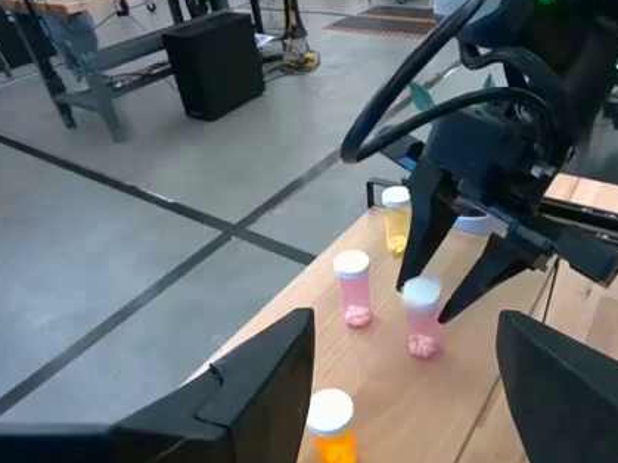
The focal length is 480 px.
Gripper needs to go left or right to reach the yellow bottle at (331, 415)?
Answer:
left
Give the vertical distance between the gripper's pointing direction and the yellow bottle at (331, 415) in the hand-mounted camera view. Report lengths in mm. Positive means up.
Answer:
-115
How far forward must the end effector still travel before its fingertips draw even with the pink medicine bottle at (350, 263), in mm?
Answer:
231
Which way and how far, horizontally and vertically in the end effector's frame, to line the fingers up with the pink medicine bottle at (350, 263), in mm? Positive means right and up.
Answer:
-27, -74
